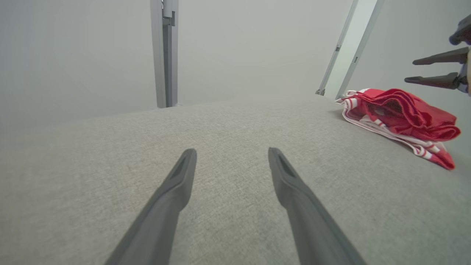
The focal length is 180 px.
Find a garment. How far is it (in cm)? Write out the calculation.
Position in the image: (401, 110)
Opposite edges: (392, 139), (414, 95)
Size in the image = √((414 - 392)² + (139 - 95)²) = 49 px
Physical size ≈ 7.6 cm
Depth = focal length × physical size / size in the image = 180 × 7.6 / 49 = 27.9 cm
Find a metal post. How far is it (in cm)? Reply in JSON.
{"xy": [167, 51], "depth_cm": 51.3}
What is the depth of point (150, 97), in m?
0.54
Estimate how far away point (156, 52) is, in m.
0.49
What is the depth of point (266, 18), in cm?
64.9
